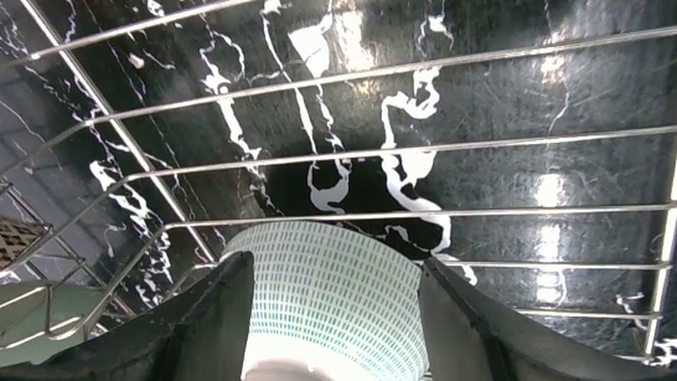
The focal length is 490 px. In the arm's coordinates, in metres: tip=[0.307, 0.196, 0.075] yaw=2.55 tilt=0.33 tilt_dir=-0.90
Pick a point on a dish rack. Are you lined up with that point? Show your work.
Dish rack: pixel (119, 309)
Going straight down, the gripper lands at: (385, 139)
Error right in the picture ≈ -0.211 m
Error up in the picture ≈ -0.220 m
Picture right, in the arm's axes = (cos(yaw), sin(yaw)) = (cos(2.55), sin(2.55)) = (-0.830, 0.558)
Picture up, in the arm's axes = (-sin(yaw), cos(yaw)) = (-0.558, -0.830)
Move = error right · picture right + error up · picture up = -0.211 · (-0.830, 0.558) + (-0.220) · (-0.558, -0.830) = (0.298, 0.065) m
Target = tip + move = (0.307, 0.196) + (0.298, 0.065) = (0.605, 0.261) m
Length of the move = √(0.298² + 0.065²) = 0.305 m
Lined up (within 0.02 m)? 0.305 ≥ 0.02, so no
